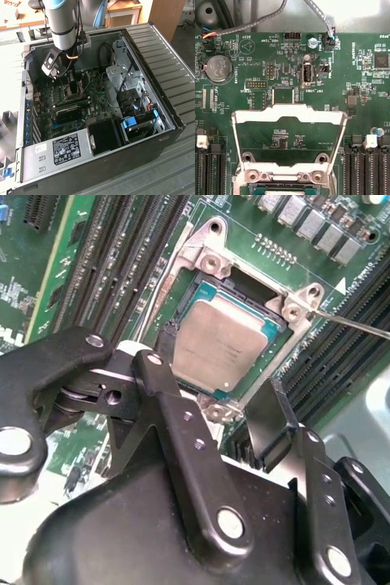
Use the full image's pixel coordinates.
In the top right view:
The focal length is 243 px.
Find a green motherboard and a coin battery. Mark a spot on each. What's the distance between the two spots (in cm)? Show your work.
Green motherboard: at (275, 55), depth ≈ 18.5 cm
Coin battery: at (219, 68), depth ≈ 17.8 cm
Difference in the image plane ≈ 4.3 cm
Depth difference = 18.5 - 17.8 = 0.7 cm
Straight-line distance = √(difference in the image plane² + depth difference²) = √(4.3² + 0.7²) = 4.4 cm
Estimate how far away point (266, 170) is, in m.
0.17
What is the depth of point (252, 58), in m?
0.18
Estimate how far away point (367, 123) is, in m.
0.18
